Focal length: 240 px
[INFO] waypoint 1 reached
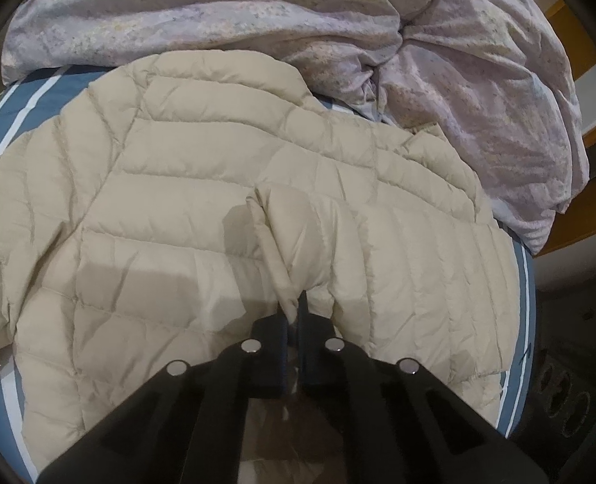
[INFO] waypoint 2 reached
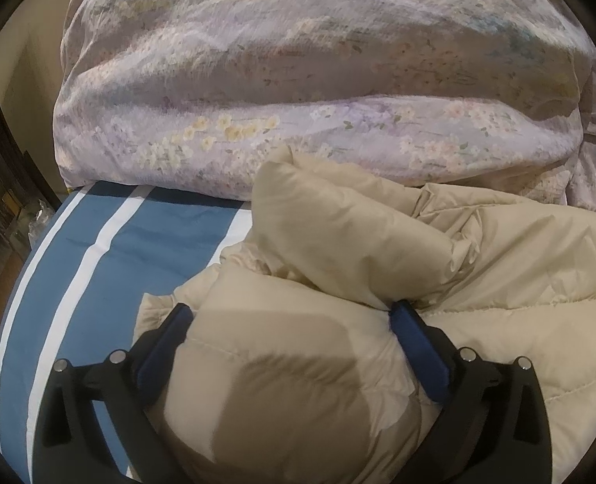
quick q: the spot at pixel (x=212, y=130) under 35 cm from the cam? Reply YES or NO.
YES
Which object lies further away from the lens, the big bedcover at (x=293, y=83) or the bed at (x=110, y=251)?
The farther one is the bed.
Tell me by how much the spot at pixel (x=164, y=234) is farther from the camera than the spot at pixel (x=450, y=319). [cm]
About 6.7 cm further away.
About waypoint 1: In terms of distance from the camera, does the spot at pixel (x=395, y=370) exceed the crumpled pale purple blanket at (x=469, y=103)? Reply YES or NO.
NO
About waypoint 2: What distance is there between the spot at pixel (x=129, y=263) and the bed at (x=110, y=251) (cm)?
My estimate is 3.2 cm.
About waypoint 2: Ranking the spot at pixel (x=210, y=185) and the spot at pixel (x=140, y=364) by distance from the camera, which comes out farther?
It's the spot at pixel (x=210, y=185).
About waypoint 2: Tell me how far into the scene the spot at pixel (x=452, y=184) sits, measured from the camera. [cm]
Depth: 11.6 cm.
